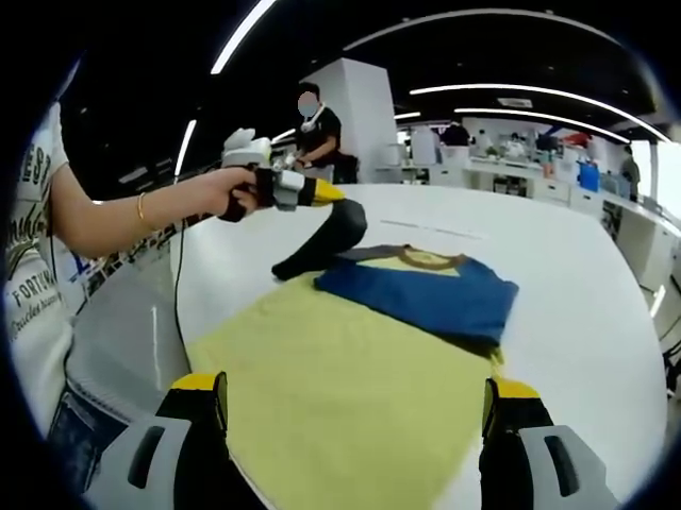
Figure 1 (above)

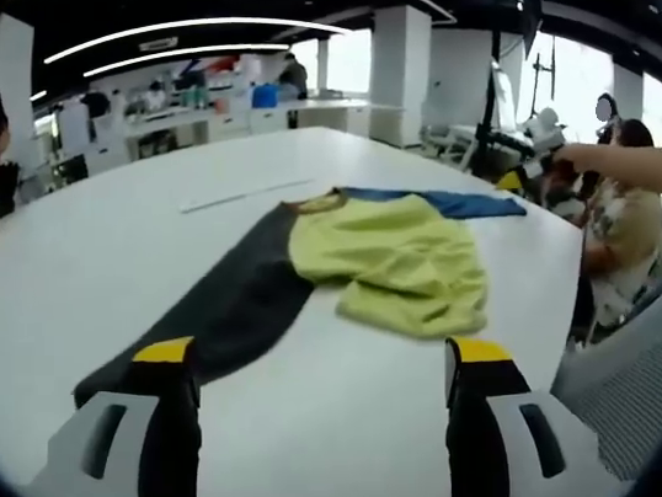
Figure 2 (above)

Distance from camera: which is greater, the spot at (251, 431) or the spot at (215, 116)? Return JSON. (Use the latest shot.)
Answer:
{"estimate": "spot at (215, 116)"}
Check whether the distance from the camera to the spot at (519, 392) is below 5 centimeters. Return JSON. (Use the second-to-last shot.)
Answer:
{"estimate": false}
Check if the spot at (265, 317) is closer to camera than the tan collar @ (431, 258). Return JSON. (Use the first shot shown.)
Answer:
{"estimate": true}
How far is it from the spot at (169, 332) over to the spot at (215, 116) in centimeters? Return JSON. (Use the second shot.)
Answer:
{"estimate_cm": 230.1}
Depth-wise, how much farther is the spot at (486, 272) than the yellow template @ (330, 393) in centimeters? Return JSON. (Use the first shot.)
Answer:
{"estimate_cm": 12.1}
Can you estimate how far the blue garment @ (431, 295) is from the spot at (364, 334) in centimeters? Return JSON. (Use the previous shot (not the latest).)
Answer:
{"estimate_cm": 11.1}
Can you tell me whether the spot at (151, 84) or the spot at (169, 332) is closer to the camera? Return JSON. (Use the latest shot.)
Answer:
{"estimate": "spot at (169, 332)"}
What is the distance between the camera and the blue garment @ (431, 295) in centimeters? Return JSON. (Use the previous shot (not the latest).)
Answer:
{"estimate_cm": 30.3}
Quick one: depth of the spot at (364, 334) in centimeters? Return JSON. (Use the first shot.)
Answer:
{"estimate_cm": 26.9}
